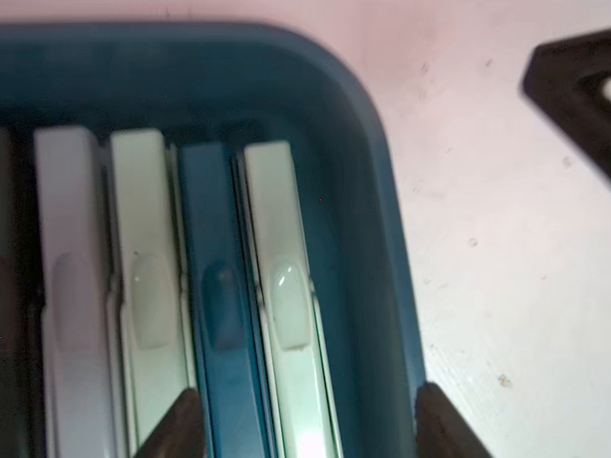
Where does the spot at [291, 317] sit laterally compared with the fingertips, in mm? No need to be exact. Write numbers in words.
left: five millimetres
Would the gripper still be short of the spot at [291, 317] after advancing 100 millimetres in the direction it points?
no
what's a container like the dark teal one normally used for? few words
holding and organizing small items
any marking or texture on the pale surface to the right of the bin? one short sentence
It has scattered small dark specks and spots.
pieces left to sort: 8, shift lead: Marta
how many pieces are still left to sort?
8 pieces
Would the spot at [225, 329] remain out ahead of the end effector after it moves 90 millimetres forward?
no
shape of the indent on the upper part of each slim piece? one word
Oval
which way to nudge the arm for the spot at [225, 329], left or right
left
